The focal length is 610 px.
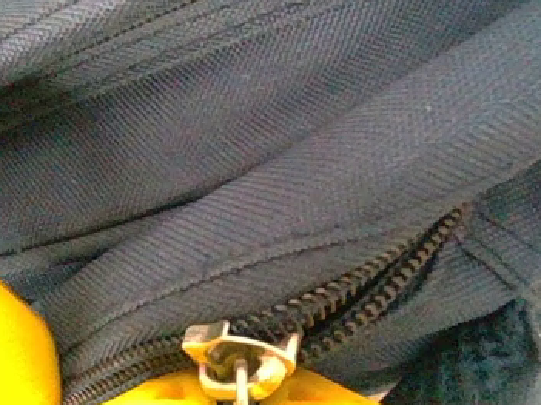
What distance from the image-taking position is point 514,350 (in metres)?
0.11

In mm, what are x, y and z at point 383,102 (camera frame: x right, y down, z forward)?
(16, -14, 86)

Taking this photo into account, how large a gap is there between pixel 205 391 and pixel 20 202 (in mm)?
48

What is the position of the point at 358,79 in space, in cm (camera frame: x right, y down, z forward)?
(1.4, -1.9, 9.5)

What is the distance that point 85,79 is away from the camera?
94 millimetres

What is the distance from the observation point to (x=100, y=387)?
3.42 inches

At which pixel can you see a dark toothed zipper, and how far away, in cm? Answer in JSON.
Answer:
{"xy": [389, 271], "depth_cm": 9.0}

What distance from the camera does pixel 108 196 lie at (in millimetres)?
98

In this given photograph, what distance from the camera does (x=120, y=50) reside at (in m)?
0.09

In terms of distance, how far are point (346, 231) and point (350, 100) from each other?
2.5 centimetres

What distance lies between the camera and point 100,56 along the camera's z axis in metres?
0.09

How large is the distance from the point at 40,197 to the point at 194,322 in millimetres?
38

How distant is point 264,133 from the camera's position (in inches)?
3.74

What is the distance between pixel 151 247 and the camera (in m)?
0.09
